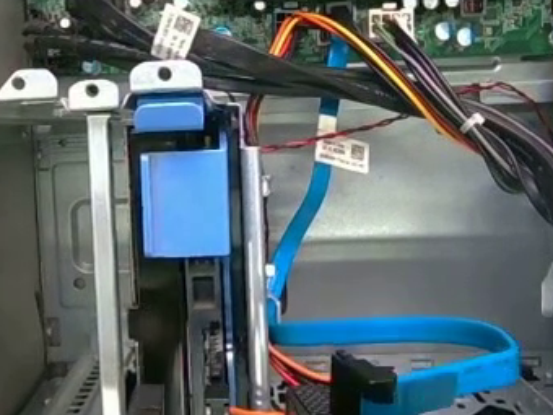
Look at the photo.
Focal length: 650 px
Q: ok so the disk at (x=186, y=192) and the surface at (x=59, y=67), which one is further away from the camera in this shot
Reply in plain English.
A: Between the disk at (x=186, y=192) and the surface at (x=59, y=67), the one lying at greater depth is the surface at (x=59, y=67).
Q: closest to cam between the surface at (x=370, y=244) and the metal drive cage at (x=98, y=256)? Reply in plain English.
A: Of the metal drive cage at (x=98, y=256) and the surface at (x=370, y=244), the one nearer the lens is the metal drive cage at (x=98, y=256).
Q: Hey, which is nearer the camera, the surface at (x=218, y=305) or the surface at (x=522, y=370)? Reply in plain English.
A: Between the surface at (x=218, y=305) and the surface at (x=522, y=370), the one that comes first in depth is the surface at (x=218, y=305).
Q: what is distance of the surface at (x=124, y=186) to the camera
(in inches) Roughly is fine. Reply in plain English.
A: The estimated depth of the surface at (x=124, y=186) from the camera is 6 inches.
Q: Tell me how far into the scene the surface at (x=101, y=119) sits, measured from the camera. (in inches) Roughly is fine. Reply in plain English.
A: The distance between the lens and the surface at (x=101, y=119) is 6 inches.
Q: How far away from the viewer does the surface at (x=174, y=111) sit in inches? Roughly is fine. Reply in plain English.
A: Measured from the camera, the surface at (x=174, y=111) is 6 inches away.
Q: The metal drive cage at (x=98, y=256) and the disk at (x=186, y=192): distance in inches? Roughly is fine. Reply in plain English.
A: The metal drive cage at (x=98, y=256) and the disk at (x=186, y=192) sit about 1 inch from each other.
